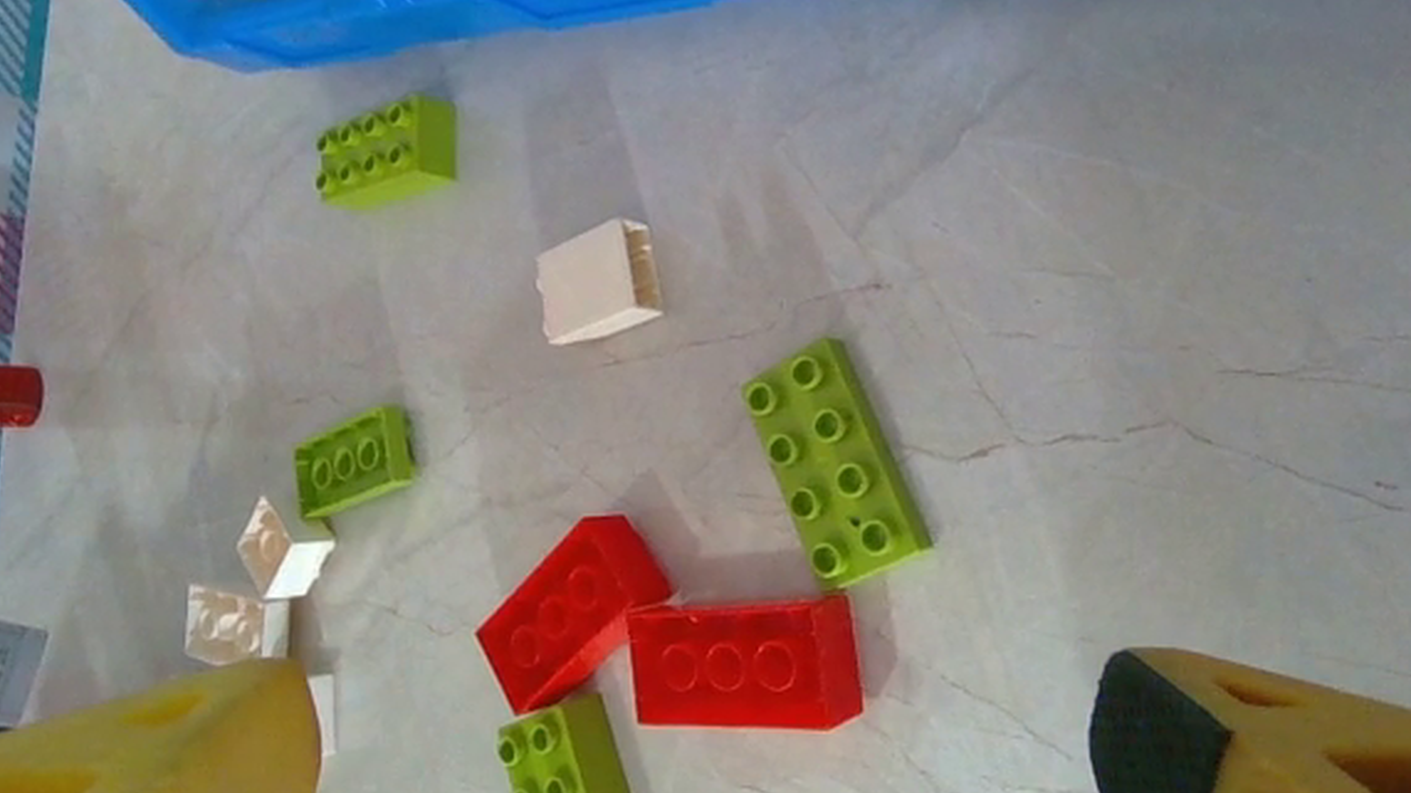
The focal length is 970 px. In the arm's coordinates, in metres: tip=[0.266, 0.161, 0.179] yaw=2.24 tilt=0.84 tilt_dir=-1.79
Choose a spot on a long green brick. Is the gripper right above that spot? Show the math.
Long green brick: pixel (853, 510)
Going straight down, the gripper lands at: (1111, 578)
Gap right in the picture ≈ -0.062 m
Gap up in the picture ≈ 0.016 m
Picture right, in the arm's axes = (cos(yaw), sin(yaw)) = (cos(2.24), sin(2.24)) = (-0.620, 0.784)
Picture up, in the arm's axes = (-sin(yaw), cos(yaw)) = (-0.784, -0.620)
Move = gap right × picture right + gap up × picture up = -0.062 × (-0.620, 0.784) + 0.016 × (-0.784, -0.620) = (0.026, -0.059) m
New position = tip + move = (0.266, 0.161) + (0.026, -0.059) = (0.292, 0.102) m
Distance to move = √(0.026² + (-0.059)²) = 0.064 m
Lined up (within 0.02 m)? 0.064 ≥ 0.02, so no
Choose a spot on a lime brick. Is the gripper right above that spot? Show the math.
Lime brick: pixel (386, 154)
Going straight down, the gripper lands at: (1111, 578)
Gap right in the picture ≈ -0.252 m
Gap up in the picture ≈ 0.154 m
Picture right, in the arm's axes = (cos(yaw), sin(yaw)) = (cos(2.24), sin(2.24)) = (-0.620, 0.784)
Picture up, in the arm's axes = (-sin(yaw), cos(yaw)) = (-0.784, -0.620)
Move = gap right × picture right + gap up × picture up = -0.252 × (-0.620, 0.784) + 0.154 × (-0.784, -0.620) = (0.036, -0.293) m
New position = tip + move = (0.266, 0.161) + (0.036, -0.293) = (0.302, -0.132) m
Distance to move = √(0.036² + (-0.293)²) = 0.295 m
Lined up (within 0.02 m)? 0.295 ≥ 0.02, so no
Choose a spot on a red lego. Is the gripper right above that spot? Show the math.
Red lego: pixel (557, 628)
Going straight down, the gripper lands at: (1111, 578)
Gap right in the picture ≈ -0.161 m
Gap up in the picture ≈ -0.021 m
Picture right, in the arm's axes = (cos(yaw), sin(yaw)) = (cos(2.24), sin(2.24)) = (-0.620, 0.784)
Picture up, in the arm's axes = (-sin(yaw), cos(yaw)) = (-0.784, -0.620)
Move = gap right × picture right + gap up × picture up = -0.161 × (-0.620, 0.784) + (-0.021) × (-0.784, -0.620) = (0.116, -0.113) m
New position = tip + move = (0.266, 0.161) + (0.116, -0.113) = (0.382, 0.048) m
Distance to move = √(0.116² + (-0.113)²) = 0.162 m
Lined up (within 0.02 m)? 0.162 ≥ 0.02, so no
